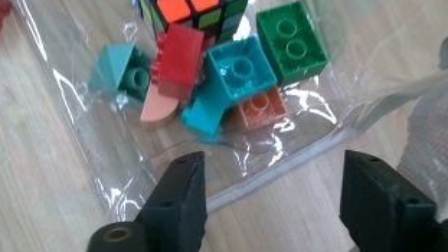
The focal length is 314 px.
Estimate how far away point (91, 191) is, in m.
0.205
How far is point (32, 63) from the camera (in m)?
0.203
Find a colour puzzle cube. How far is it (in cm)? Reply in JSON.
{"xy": [192, 2], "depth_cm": 17.3}
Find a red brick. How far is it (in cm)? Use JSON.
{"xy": [179, 56], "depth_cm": 16.3}
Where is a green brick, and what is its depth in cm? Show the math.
Pixel: (293, 41)
Opposite edges: (277, 8), (305, 78)
Apparent size = sqrt((305 - 277)**2 + (78 - 8)**2) = 75 px
True size ~ 4.9 cm
Depth = focal length * true size / apparent size = 314 * 4.9 / 75 = 20.5 cm
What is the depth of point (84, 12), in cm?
21.3
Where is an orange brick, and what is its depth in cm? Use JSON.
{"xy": [261, 106], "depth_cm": 21.2}
